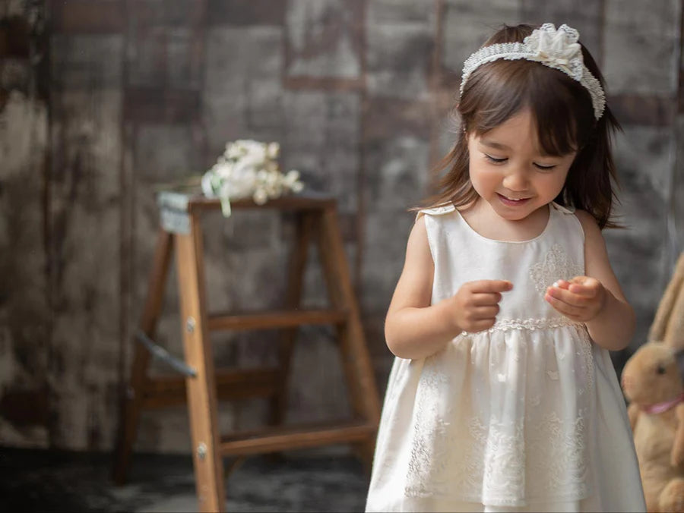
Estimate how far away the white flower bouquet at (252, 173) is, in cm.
223.3
